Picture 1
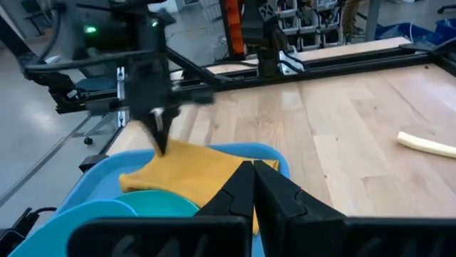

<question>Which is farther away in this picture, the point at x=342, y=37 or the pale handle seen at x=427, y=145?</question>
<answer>The point at x=342, y=37</answer>
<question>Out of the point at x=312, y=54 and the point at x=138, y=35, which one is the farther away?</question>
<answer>The point at x=312, y=54</answer>
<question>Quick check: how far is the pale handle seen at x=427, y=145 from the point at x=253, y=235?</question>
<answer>About 27.8 centimetres</answer>
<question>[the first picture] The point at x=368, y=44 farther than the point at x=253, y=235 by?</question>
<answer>About 35.2 centimetres</answer>
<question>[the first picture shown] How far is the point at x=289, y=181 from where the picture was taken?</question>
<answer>About 8.1 centimetres</answer>
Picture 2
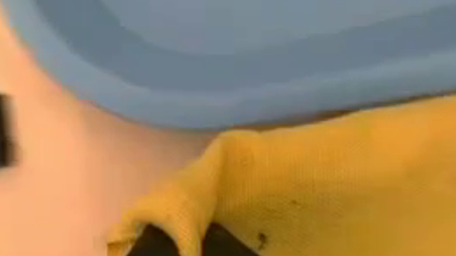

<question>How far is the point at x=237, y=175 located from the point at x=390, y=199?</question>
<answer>About 3.5 centimetres</answer>
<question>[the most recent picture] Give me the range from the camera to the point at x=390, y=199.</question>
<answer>About 13.7 centimetres</answer>
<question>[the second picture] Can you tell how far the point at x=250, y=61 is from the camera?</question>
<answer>About 15.1 centimetres</answer>
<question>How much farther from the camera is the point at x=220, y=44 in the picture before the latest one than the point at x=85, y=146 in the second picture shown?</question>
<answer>244.1 centimetres</answer>
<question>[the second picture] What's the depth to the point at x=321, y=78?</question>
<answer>About 13.3 centimetres</answer>
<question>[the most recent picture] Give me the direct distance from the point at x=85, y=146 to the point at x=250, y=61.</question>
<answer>About 5.8 centimetres</answer>
